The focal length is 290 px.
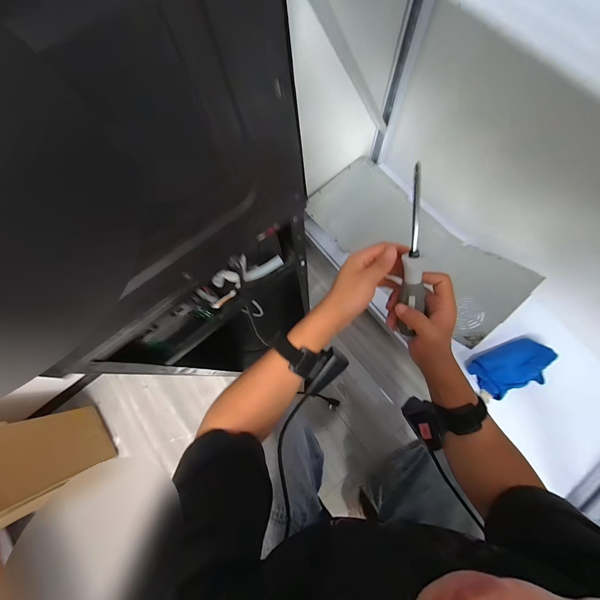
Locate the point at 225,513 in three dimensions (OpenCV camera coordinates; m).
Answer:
(-0.070, 0.200, 0.268)

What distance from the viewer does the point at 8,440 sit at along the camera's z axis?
679mm

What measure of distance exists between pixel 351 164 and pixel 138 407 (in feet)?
3.655

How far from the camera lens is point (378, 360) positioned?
3.368 ft

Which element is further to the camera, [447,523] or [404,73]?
[404,73]

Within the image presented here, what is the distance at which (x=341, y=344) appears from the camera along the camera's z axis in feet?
3.439

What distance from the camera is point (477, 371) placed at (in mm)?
829

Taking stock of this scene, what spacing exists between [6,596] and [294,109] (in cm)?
130.3

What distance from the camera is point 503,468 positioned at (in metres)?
0.348

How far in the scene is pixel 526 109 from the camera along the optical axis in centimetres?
61.4

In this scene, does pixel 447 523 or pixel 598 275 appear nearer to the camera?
pixel 447 523

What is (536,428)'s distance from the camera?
99.0 cm

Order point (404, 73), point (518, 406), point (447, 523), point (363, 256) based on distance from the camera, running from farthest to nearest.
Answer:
1. point (518, 406)
2. point (404, 73)
3. point (447, 523)
4. point (363, 256)

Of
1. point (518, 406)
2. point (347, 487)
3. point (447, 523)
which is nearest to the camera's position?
point (447, 523)

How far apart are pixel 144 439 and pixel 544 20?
1236mm

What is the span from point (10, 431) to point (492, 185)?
4.643 feet

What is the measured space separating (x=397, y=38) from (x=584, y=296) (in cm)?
82.0

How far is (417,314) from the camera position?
345 mm

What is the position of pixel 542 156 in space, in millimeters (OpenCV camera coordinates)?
(544, -321, 641)

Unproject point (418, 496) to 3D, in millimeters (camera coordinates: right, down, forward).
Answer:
(226, 375, 545)

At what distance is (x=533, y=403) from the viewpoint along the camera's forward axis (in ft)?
3.232

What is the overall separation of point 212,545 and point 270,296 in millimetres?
763

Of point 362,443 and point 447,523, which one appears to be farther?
point 362,443
